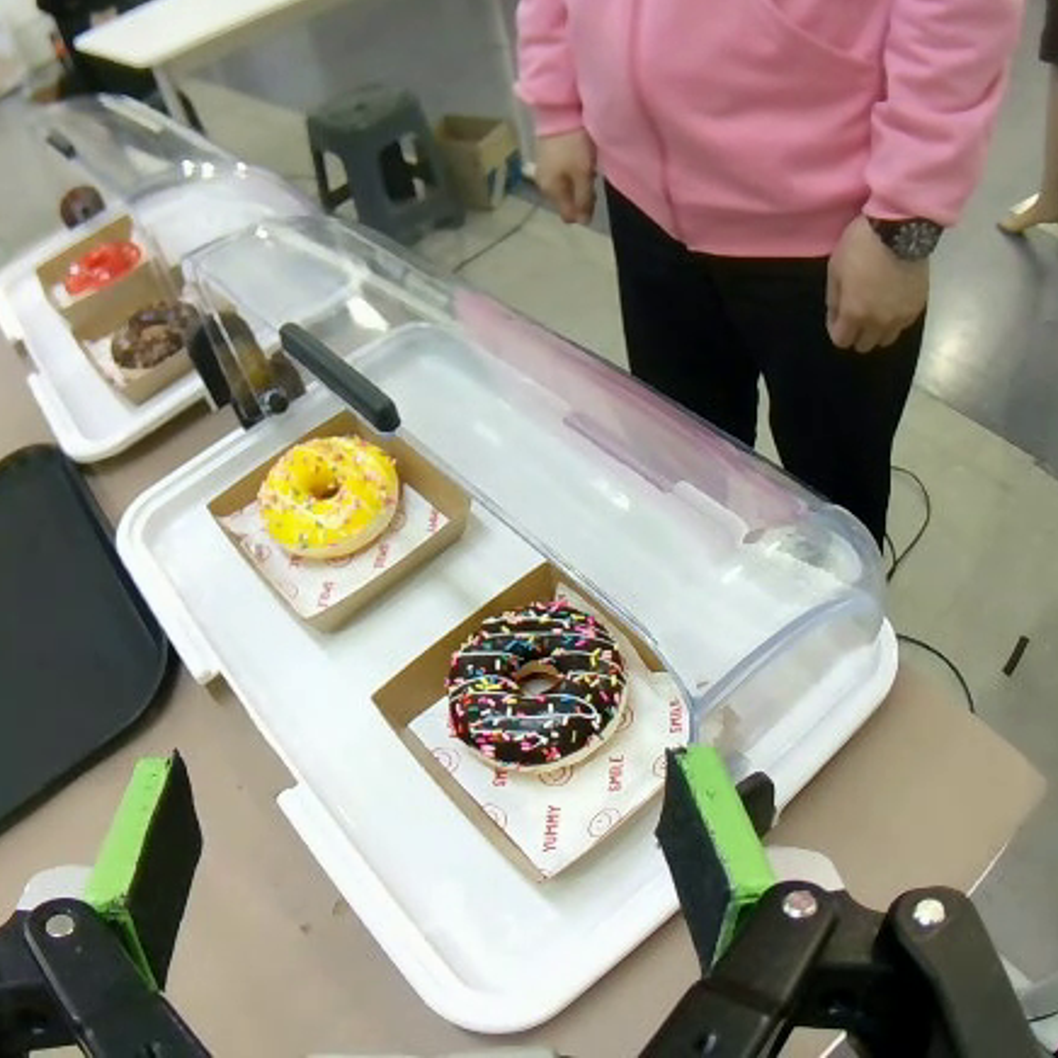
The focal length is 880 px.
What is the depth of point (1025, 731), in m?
1.220
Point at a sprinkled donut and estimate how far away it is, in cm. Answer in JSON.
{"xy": [537, 690], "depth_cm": 43.7}
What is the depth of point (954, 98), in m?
0.554
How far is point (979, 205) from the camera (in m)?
2.197
